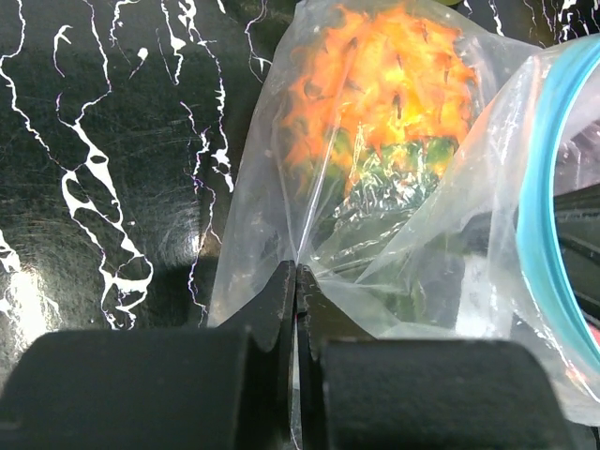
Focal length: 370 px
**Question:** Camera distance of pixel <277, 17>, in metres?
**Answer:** I'd say 0.241 metres.

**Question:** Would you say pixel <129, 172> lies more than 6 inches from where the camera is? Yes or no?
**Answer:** Yes.

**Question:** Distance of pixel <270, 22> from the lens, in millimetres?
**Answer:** It's about 238 millimetres away.

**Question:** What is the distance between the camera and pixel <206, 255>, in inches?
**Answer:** Estimated at 8.4 inches.

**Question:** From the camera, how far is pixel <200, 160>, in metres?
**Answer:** 0.214 metres.

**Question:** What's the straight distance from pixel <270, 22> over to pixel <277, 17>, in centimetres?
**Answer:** Best guess: 0.8 centimetres.

